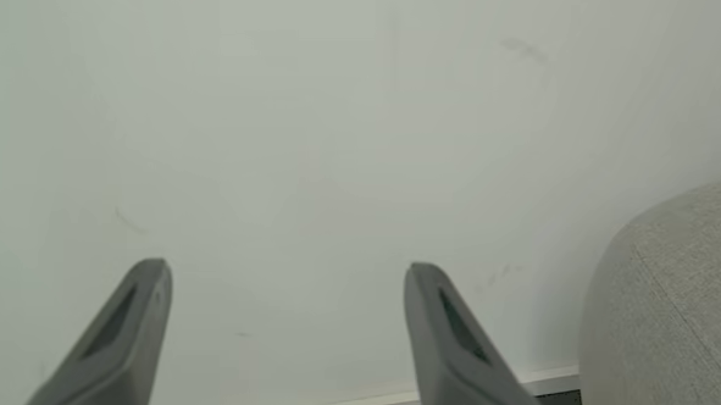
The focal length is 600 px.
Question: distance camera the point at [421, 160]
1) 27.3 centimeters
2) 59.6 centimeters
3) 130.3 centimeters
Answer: 2

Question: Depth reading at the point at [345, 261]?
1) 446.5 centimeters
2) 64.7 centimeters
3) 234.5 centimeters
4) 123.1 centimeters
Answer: 2

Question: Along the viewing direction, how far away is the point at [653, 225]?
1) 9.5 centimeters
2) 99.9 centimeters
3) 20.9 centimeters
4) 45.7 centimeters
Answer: 4

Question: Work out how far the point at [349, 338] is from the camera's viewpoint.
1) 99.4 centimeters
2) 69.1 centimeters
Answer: 2

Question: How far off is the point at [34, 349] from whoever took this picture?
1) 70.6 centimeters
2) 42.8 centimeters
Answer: 1

